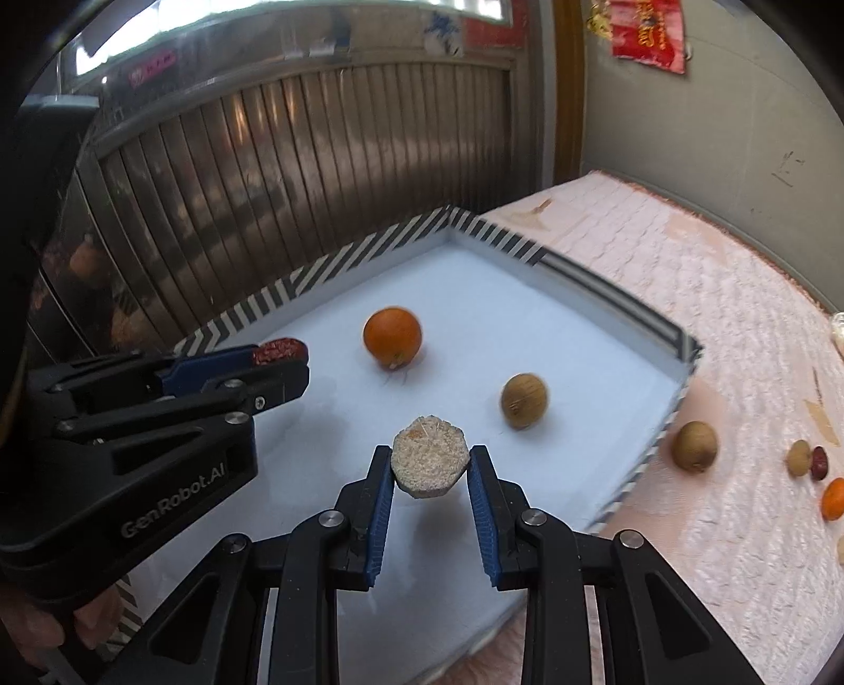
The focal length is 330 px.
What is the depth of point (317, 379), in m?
0.186
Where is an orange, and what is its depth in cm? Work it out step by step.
Pixel: (391, 331)
Edges: (372, 315), (414, 357)
Size in pixels = √((414 − 372)² + (357 − 315)²) = 59 px
Real size ≈ 3.2 cm
Distance = focal length × real size / size in pixels = 330 × 3.2 / 59 = 17.9 cm
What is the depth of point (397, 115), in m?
0.316
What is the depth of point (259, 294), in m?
0.192
